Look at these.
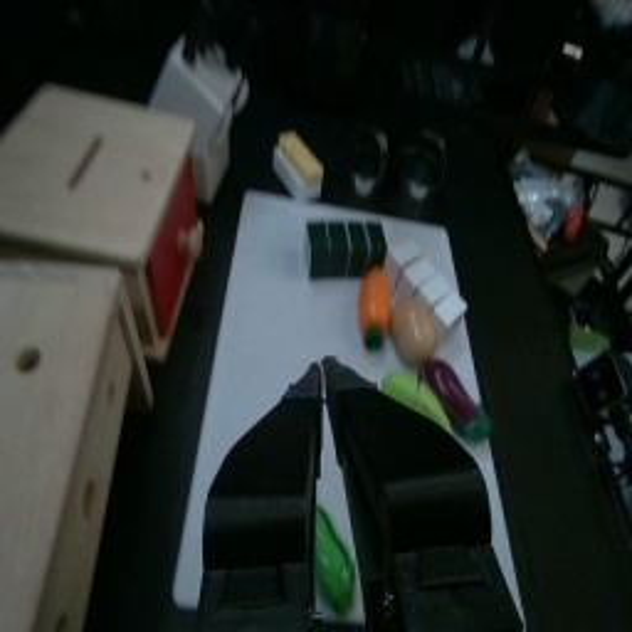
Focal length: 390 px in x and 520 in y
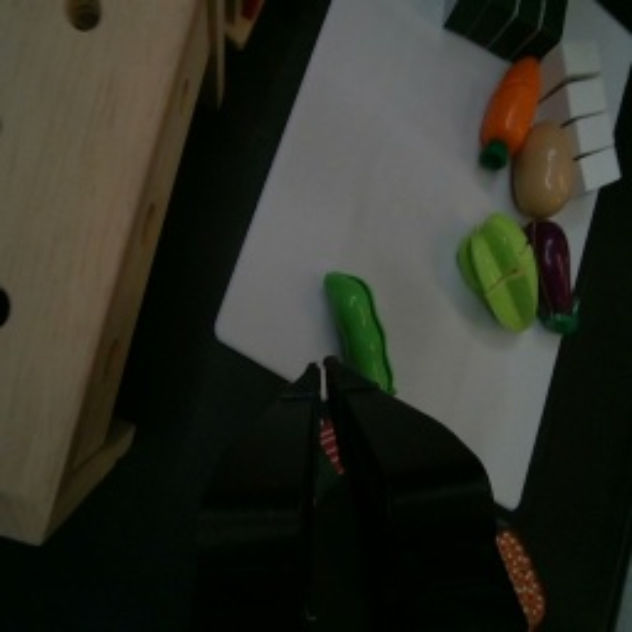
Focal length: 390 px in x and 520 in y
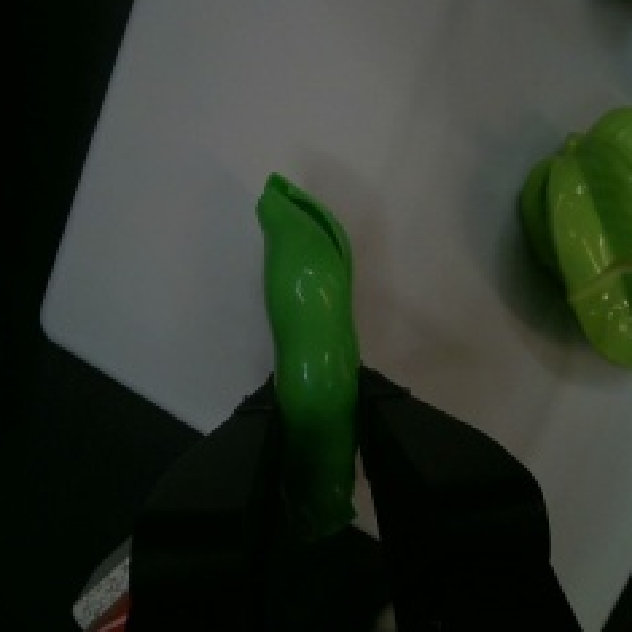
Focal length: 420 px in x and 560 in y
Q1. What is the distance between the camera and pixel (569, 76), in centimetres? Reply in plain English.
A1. The camera sees pixel (569, 76) at a depth of 15.2 centimeters.

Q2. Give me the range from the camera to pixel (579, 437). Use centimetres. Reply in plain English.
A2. Pixel (579, 437) is at a depth of 17.6 centimeters.

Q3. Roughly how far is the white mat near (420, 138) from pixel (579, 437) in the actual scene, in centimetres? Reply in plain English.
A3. Measured point to point, the white mat near (420, 138) and pixel (579, 437) are 11.5 centimeters apart.

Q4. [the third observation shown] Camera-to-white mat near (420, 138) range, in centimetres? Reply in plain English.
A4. The z-distance from the camera to the white mat near (420, 138) is 15.5 centimeters.

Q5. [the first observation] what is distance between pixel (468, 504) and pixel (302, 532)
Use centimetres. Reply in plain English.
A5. Pixel (468, 504) and pixel (302, 532) sit about 3.1 centimeters from each other.

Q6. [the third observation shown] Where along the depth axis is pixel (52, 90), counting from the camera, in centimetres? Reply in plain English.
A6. The distance from the camera to pixel (52, 90) is 15.2 centimeters.

